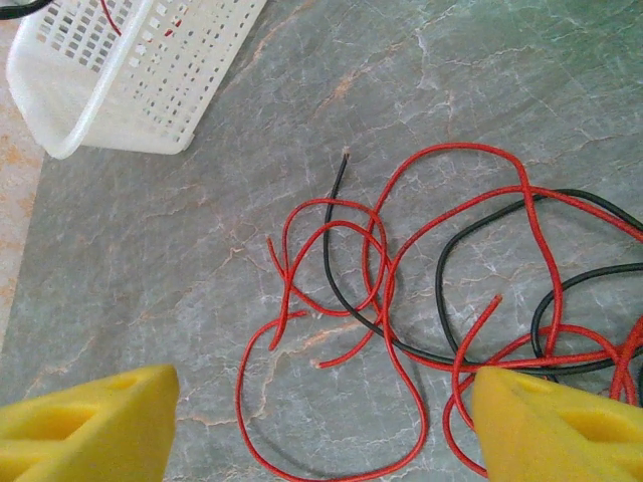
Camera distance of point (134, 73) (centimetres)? About 28.7 cm.
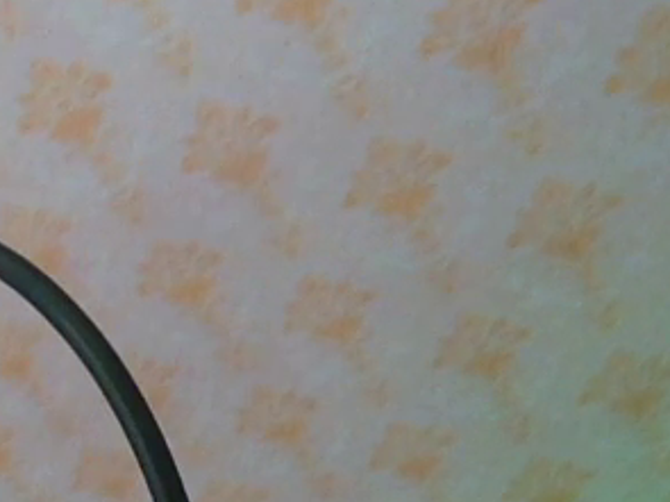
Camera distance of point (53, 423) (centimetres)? About 60.4 cm.
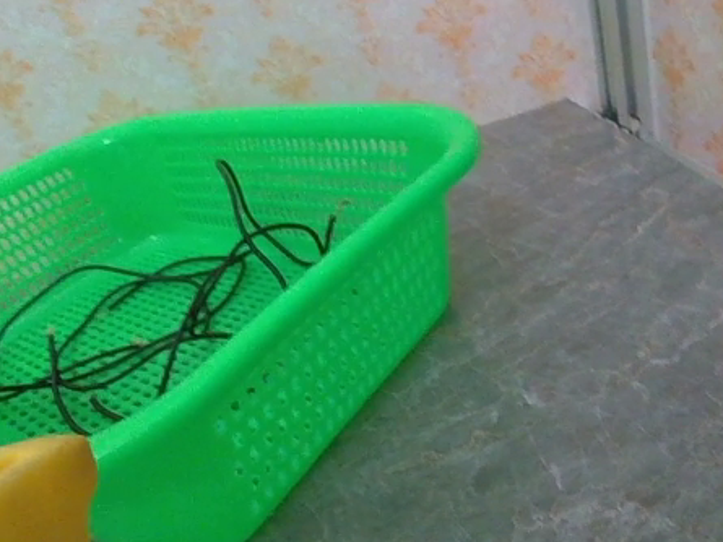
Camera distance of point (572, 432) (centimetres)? About 25.3 cm.
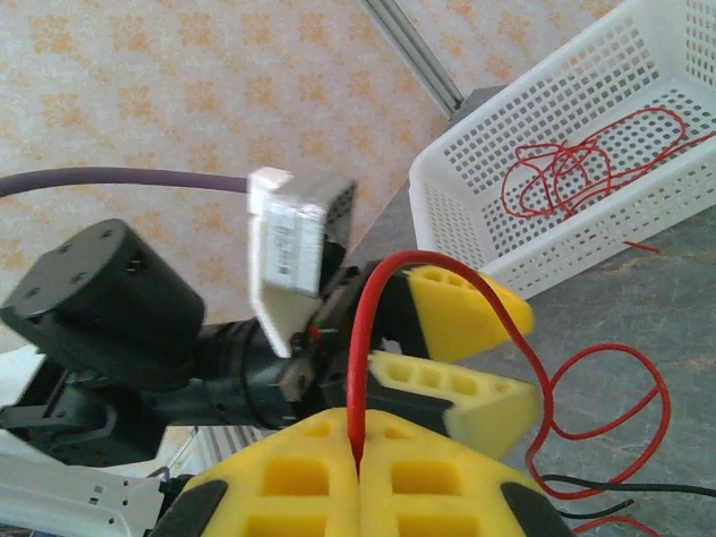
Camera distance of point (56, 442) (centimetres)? About 24.8 cm.
